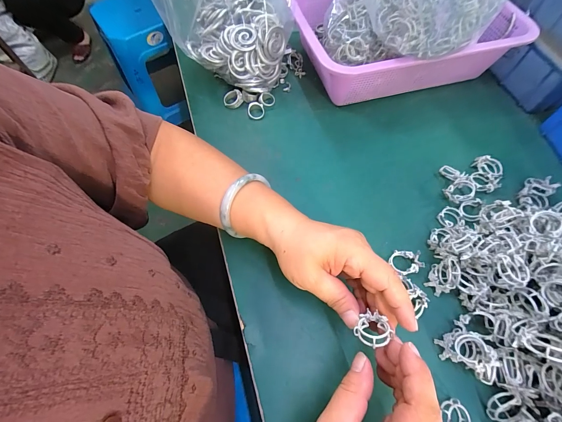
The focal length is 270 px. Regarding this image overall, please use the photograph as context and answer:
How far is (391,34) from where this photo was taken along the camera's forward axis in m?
0.318

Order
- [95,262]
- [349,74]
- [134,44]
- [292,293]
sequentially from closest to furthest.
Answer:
1. [95,262]
2. [292,293]
3. [349,74]
4. [134,44]

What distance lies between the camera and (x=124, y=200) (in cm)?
26.1

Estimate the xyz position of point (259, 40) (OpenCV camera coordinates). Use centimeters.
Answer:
(-2.8, -22.3, 35.5)

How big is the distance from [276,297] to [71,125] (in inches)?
8.99

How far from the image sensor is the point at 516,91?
40.2 centimetres

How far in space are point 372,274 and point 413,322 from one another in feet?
0.144

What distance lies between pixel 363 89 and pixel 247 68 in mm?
160

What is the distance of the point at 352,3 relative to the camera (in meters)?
0.349

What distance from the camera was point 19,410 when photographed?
128mm

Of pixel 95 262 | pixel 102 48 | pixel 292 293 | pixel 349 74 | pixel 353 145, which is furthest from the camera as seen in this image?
pixel 102 48

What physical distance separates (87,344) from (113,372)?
0.076 feet

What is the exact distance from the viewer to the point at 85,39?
1573 millimetres

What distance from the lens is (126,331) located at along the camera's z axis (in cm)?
17.5

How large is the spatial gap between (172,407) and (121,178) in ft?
0.623

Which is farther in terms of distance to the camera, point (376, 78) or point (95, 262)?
point (376, 78)

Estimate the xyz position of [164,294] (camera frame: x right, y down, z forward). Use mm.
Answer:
(-93, 66, 216)

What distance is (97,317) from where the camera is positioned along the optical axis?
0.165 meters

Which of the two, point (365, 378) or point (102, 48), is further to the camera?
point (102, 48)

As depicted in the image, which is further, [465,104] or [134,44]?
[134,44]

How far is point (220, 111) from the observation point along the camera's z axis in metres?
0.394

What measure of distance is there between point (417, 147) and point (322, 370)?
0.306 m

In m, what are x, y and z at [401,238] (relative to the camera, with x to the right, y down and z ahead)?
(0.133, 0.031, 0.300)
